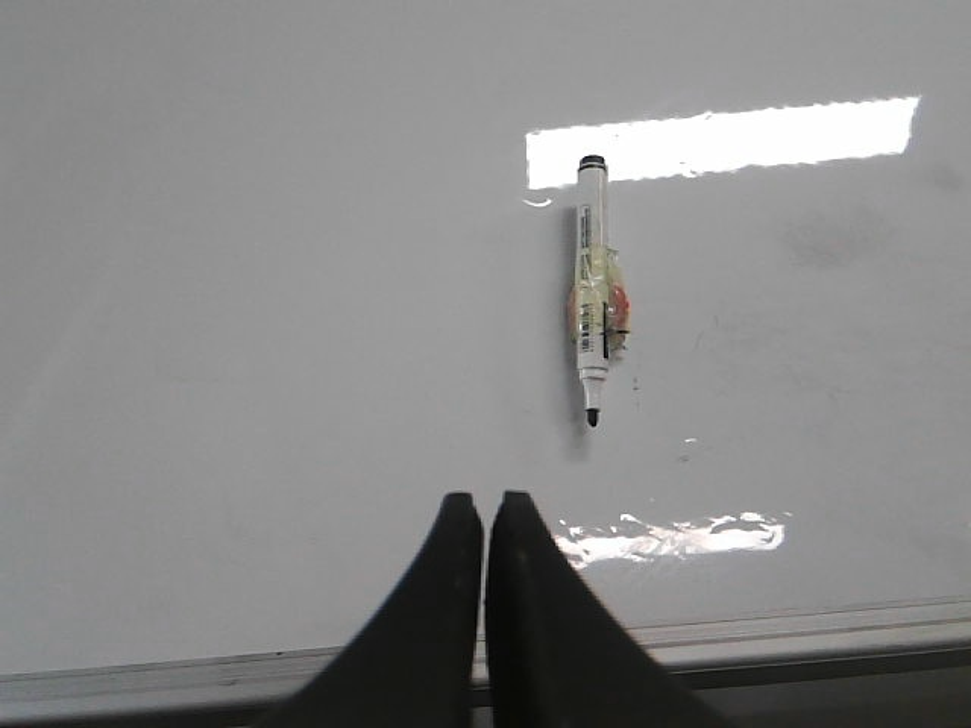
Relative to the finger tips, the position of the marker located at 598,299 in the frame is higher.
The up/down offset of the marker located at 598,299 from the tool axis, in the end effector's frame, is 4 cm down.
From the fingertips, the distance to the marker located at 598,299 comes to 25 cm.
